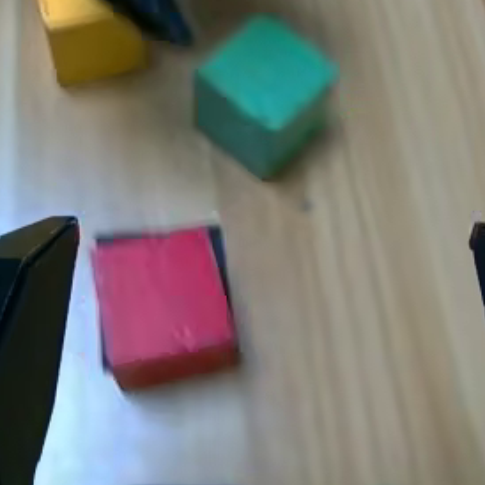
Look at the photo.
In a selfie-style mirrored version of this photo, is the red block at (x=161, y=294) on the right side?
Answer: yes
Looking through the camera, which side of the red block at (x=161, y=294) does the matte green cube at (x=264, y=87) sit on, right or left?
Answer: right
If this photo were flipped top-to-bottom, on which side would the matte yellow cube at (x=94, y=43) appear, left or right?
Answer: left
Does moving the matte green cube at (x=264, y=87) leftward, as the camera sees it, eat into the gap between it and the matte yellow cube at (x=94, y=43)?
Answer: yes
